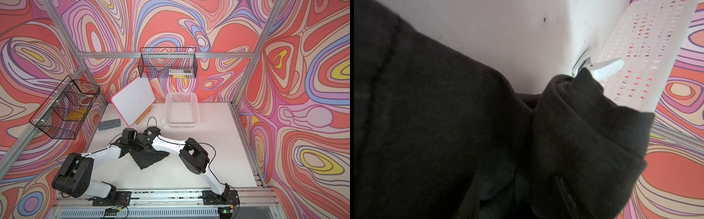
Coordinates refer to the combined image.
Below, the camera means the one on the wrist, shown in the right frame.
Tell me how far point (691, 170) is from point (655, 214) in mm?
217

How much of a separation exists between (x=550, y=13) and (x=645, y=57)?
19.2cm

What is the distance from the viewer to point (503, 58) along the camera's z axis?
119 mm

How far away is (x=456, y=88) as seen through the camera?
81 millimetres

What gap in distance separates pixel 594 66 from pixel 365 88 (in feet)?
0.781

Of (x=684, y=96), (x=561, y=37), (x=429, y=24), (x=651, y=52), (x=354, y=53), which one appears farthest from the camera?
(x=684, y=96)

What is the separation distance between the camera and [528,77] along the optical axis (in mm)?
153

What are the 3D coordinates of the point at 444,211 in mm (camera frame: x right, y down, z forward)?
(-37, 42, 66)

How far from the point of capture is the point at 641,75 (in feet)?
0.773

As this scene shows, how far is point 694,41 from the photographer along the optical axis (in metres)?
0.410

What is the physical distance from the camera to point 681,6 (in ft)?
0.862

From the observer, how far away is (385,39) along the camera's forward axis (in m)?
0.054

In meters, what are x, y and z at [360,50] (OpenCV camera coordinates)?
(-0.061, -0.020, 0.048)

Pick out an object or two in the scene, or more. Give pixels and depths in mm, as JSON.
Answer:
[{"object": "pants", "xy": [416, 117], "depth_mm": 67}, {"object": "small white clip", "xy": [603, 68], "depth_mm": 221}]

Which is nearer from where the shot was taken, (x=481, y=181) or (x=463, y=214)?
(x=463, y=214)

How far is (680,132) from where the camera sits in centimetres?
70.8

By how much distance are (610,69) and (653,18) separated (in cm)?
16.0

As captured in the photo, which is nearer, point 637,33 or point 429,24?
point 429,24
